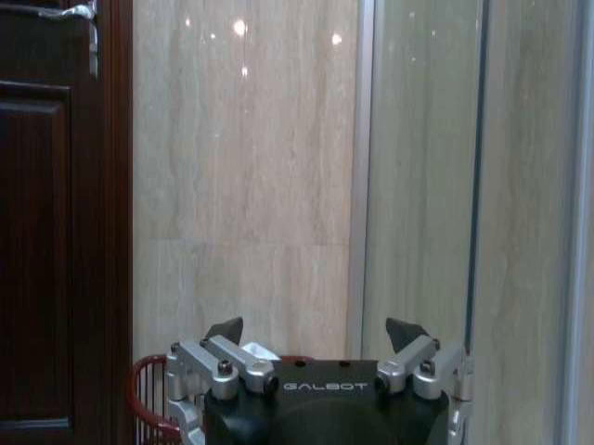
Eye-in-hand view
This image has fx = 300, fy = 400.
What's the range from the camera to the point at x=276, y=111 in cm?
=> about 67.5 centimetres
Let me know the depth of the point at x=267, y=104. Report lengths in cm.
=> about 67.2 centimetres
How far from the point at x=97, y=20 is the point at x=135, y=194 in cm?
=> about 33.1 centimetres
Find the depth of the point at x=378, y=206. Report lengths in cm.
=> about 65.1 centimetres
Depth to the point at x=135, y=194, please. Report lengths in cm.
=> about 65.0 centimetres
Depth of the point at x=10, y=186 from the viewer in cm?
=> about 71.1 centimetres
